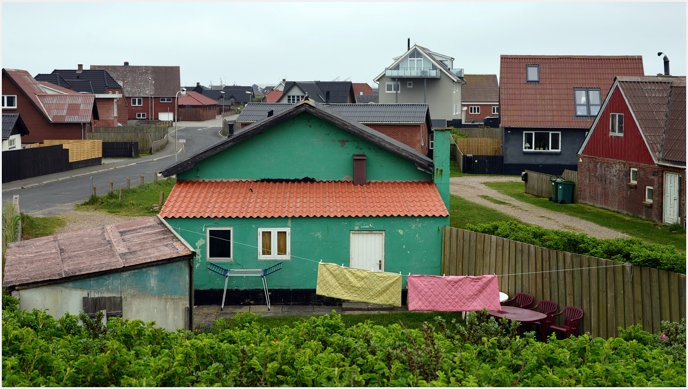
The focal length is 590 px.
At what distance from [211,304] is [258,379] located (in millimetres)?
9819

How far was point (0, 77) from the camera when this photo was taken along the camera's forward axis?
7.51m

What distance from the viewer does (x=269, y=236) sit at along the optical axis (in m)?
15.8

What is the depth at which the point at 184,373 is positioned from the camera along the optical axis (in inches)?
247

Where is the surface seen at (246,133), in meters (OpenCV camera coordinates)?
(-2.73, -1.70, 16.55)

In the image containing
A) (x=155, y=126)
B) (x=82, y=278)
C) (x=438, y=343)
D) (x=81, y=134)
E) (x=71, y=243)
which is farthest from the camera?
(x=155, y=126)

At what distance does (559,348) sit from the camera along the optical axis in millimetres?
6961

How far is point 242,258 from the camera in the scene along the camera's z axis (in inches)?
619

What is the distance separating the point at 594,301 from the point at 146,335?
8472 mm

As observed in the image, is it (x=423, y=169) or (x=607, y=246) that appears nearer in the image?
(x=607, y=246)

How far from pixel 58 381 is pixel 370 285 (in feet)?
28.4

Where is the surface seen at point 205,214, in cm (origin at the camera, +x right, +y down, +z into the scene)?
(-368, 54, 1567)

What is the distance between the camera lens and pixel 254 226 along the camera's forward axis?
15.8m

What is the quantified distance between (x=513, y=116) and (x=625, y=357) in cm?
3314

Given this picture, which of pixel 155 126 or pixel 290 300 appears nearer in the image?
pixel 290 300

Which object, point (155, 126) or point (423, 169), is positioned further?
point (155, 126)

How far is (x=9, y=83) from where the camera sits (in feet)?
158

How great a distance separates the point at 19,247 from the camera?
12.9 m

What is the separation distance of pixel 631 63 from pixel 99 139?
41840mm

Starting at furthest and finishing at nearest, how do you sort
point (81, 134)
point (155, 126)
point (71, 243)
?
point (155, 126), point (81, 134), point (71, 243)

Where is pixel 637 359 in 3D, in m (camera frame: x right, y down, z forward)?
(3.37, 1.89, 6.77)

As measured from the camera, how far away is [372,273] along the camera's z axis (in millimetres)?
14055

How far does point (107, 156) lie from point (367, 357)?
4938 cm
